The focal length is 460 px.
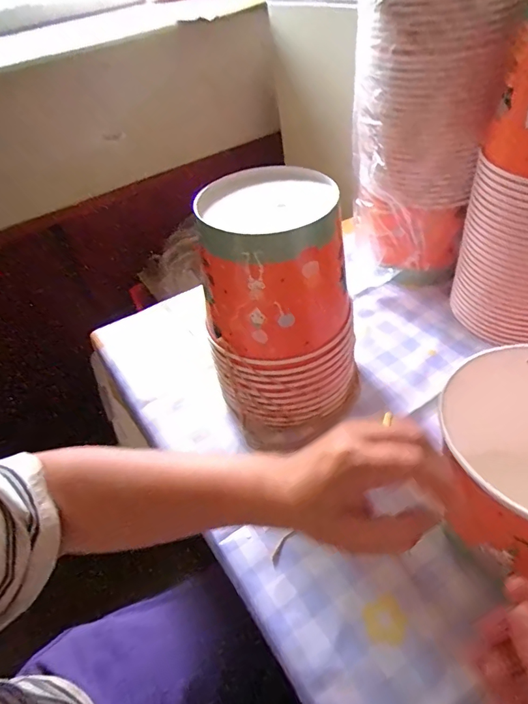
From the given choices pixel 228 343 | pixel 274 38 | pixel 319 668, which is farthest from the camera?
pixel 274 38

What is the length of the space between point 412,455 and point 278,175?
0.31m

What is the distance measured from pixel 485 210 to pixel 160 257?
702mm

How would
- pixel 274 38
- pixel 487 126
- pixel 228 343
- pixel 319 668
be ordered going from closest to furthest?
pixel 319 668 → pixel 228 343 → pixel 487 126 → pixel 274 38

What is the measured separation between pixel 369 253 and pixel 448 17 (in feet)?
0.99

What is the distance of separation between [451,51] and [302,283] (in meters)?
0.29

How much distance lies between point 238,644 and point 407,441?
35.8 centimetres

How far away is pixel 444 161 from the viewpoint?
21.52 inches

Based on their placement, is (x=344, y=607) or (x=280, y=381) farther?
(x=280, y=381)

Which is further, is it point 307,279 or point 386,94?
point 386,94

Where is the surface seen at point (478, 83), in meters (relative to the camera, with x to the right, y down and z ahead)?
(0.226, -0.283, 0.483)

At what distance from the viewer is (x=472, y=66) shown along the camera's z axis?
47.0 centimetres

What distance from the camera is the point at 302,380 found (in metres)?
0.48

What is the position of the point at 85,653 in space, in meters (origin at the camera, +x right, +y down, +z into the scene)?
(-0.190, 0.322, 0.489)

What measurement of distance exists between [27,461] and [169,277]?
67.7 cm

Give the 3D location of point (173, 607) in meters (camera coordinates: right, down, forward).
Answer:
(-0.105, 0.294, 0.528)

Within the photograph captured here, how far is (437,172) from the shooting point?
558 millimetres

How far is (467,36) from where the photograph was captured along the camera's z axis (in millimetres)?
452

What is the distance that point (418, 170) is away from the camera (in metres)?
0.56

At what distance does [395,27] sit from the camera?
0.46 m

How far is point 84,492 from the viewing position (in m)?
0.34

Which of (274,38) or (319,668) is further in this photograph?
(274,38)

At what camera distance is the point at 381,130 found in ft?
1.79
